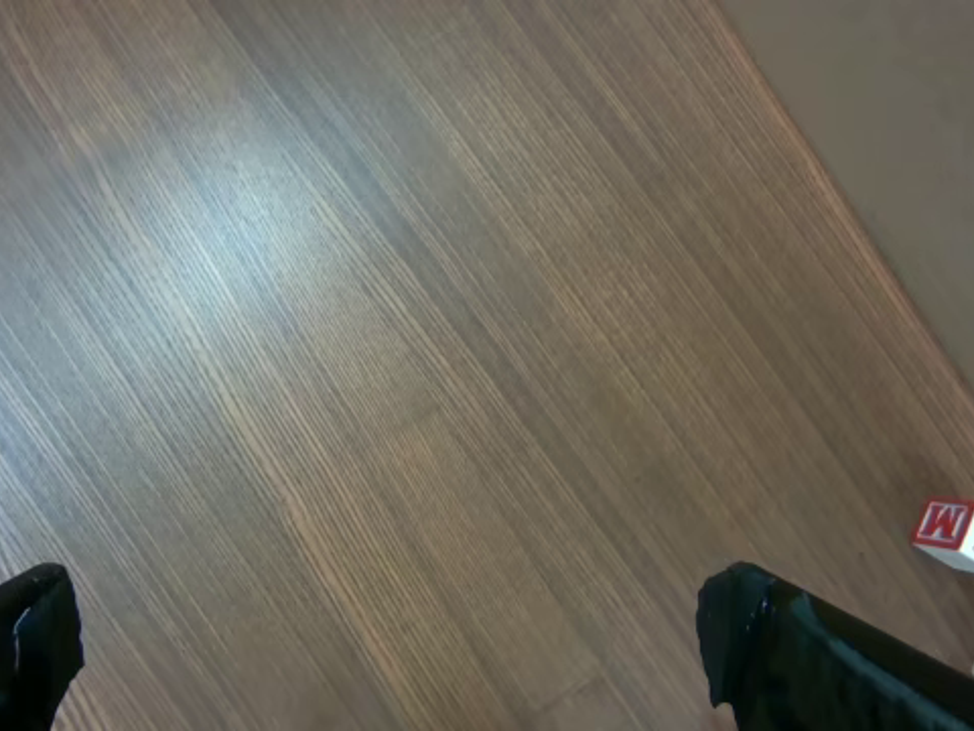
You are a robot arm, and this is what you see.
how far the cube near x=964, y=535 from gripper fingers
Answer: 15.6 in
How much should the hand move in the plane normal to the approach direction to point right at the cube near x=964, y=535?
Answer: 11.8 in right, 6.4 in down
